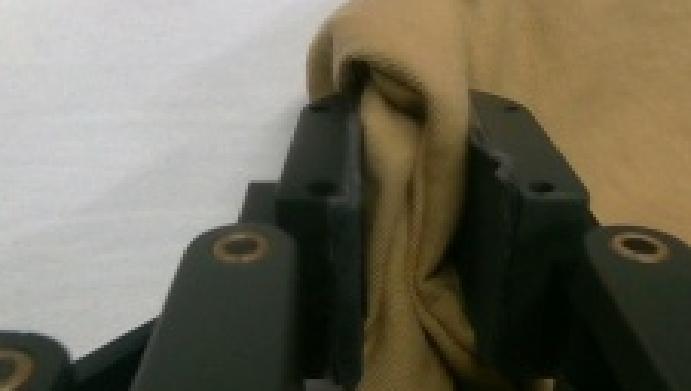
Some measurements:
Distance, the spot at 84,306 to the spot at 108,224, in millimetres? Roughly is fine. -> 13 millimetres
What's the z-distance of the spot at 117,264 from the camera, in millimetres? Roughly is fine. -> 99 millimetres
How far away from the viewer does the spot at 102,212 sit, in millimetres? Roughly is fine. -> 102 millimetres
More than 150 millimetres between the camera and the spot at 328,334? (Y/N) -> N
